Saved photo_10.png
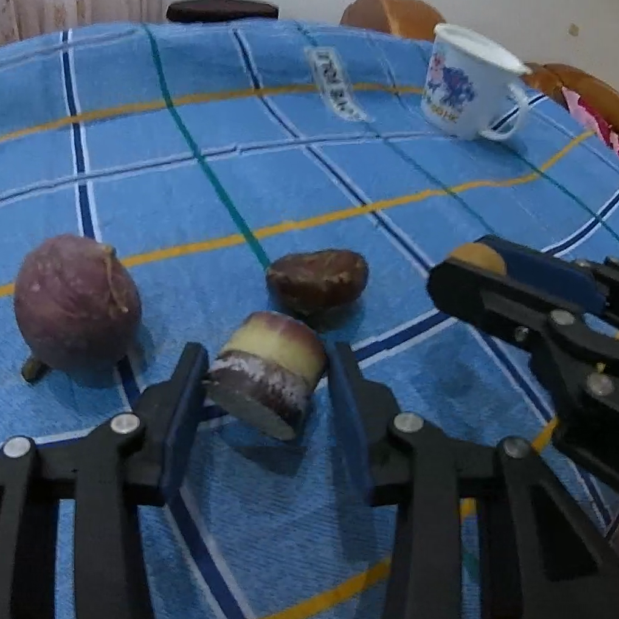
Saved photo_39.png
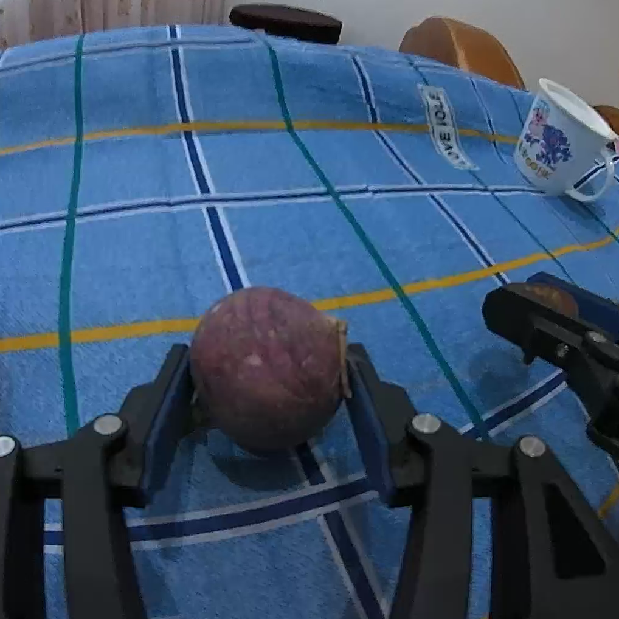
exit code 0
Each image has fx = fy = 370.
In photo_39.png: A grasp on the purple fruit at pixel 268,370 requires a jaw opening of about 4 centimetres.
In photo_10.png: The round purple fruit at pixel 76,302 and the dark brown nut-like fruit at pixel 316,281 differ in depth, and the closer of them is the round purple fruit.
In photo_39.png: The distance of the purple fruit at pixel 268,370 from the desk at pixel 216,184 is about 15 centimetres.
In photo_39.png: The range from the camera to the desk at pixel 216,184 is 22 centimetres.
